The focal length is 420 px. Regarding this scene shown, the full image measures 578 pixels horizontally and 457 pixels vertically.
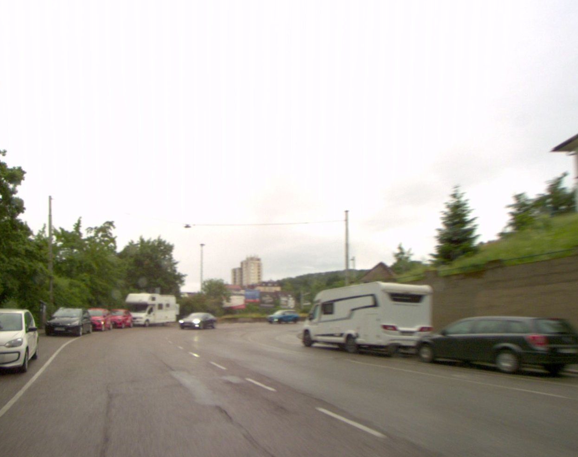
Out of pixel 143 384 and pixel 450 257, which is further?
pixel 450 257

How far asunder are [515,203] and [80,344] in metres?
25.8

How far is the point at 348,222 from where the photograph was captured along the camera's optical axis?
39.9 metres

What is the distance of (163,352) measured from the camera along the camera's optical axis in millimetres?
14589

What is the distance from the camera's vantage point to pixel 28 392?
23.5ft

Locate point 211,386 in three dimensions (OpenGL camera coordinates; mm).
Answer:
(-1626, -3263, -8304)

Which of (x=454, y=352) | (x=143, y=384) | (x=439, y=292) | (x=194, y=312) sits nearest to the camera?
(x=143, y=384)

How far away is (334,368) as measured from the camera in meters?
11.7

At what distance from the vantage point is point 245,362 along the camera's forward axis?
12.2m

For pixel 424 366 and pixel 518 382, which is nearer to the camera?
pixel 518 382

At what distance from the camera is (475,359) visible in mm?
11981

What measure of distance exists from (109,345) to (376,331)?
10802 mm

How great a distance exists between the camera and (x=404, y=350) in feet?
50.8

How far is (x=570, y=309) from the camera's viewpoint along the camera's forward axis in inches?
608

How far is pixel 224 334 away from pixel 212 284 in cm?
3243

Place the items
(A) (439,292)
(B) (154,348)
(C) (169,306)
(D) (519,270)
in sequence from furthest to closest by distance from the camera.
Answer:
1. (C) (169,306)
2. (A) (439,292)
3. (D) (519,270)
4. (B) (154,348)

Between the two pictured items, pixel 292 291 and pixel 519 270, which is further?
pixel 292 291

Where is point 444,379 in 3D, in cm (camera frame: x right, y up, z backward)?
(359, -360, -1035)

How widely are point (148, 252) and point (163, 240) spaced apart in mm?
3145

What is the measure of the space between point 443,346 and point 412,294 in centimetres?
319

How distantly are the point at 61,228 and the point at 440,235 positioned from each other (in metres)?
29.1

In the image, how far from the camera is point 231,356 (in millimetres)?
14171

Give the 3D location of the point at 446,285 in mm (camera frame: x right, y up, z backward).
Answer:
(6649, -2633, -19944)
